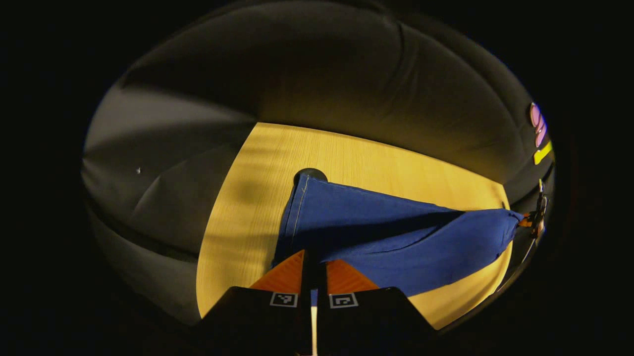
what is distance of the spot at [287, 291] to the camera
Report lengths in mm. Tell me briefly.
About 74 millimeters.
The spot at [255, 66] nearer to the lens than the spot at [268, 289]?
no
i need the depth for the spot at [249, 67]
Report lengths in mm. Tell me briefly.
About 209 millimeters from the camera.
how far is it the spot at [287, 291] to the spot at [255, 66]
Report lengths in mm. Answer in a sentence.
My estimate is 362 millimeters.
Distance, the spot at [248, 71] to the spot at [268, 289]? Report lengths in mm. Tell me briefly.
Around 367 millimeters, point to point.
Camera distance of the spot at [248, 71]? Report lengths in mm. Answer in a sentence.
The depth is 219 millimeters.
